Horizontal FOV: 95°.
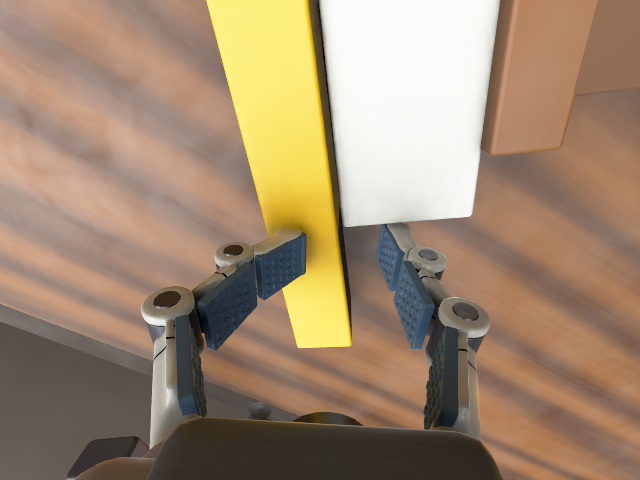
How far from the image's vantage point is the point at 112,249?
0.684 ft

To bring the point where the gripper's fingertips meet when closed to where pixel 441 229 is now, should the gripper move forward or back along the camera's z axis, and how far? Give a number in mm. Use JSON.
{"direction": "forward", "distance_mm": 42}

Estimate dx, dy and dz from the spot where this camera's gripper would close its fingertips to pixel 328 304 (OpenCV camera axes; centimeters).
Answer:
(0.2, 2.9, 2.0)

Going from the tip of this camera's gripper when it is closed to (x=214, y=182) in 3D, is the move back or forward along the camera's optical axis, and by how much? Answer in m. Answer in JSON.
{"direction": "forward", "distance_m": 0.037}

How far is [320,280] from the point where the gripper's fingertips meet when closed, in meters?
0.02

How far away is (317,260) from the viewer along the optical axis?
146mm

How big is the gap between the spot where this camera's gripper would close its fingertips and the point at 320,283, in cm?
2.1

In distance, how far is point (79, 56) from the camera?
5.82 inches

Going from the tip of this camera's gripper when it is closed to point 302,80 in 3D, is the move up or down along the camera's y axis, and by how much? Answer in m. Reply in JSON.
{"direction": "up", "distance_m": 0.064}

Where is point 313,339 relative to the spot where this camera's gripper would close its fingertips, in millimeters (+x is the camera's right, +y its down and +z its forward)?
(-6, 53, 35)

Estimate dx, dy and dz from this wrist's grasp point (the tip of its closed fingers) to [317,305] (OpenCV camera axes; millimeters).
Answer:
(-4, 30, 21)

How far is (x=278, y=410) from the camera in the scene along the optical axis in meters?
0.30

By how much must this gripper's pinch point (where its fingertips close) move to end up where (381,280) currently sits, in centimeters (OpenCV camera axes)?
(4.1, 2.2, 6.5)

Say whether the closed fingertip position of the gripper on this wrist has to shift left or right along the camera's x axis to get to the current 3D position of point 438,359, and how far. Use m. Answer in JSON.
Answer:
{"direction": "right", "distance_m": 0.032}

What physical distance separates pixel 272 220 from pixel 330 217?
27mm

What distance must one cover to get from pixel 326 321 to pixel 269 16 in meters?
0.14

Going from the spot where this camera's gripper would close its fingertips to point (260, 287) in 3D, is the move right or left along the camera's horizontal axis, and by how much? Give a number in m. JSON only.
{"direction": "left", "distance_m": 0.027}

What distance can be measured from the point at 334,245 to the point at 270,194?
0.04m

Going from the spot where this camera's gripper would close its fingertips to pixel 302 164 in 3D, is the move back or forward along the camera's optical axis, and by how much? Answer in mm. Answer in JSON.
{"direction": "back", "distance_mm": 18}

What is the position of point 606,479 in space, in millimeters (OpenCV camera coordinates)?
(312, 261, 318)
